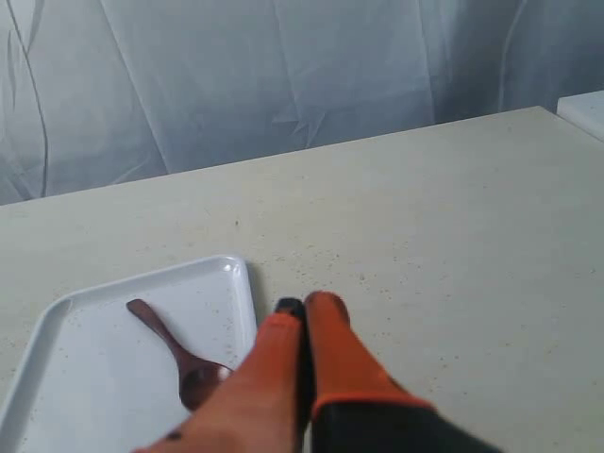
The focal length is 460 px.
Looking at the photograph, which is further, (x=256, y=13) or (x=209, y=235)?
(x=256, y=13)

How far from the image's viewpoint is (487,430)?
28.7 centimetres

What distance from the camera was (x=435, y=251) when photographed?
1.440ft

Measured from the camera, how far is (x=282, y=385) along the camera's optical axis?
0.08m

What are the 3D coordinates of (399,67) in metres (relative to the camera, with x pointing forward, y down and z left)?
(0.737, -0.219, -0.156)

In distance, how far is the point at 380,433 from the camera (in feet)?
0.21

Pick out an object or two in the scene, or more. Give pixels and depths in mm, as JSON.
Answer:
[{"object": "spoon", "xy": [180, 354], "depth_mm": 366}, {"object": "tray", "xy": [86, 397], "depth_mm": 353}]

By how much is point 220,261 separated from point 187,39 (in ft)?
1.26

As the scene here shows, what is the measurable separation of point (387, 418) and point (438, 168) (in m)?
0.54

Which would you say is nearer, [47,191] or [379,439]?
[379,439]

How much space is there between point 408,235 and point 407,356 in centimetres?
15.1

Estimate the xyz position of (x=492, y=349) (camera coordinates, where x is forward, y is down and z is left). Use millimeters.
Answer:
(336, 103, -137)

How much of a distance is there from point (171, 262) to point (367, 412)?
1.463 ft

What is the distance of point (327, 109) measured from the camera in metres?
0.76

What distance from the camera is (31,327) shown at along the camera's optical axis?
0.43 metres

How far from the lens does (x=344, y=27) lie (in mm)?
696

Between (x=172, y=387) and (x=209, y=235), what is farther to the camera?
(x=209, y=235)

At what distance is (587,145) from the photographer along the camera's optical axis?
56.9cm
